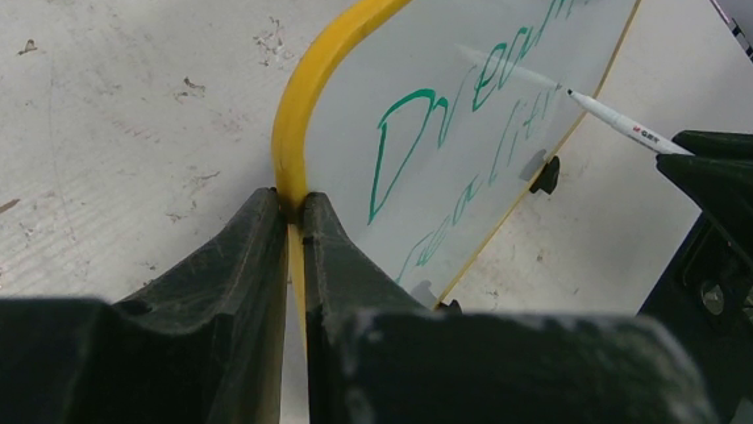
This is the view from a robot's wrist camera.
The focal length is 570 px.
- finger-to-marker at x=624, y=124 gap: 0.27 m
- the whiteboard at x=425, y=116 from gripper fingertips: 0.06 m
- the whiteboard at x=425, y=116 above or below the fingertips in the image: above
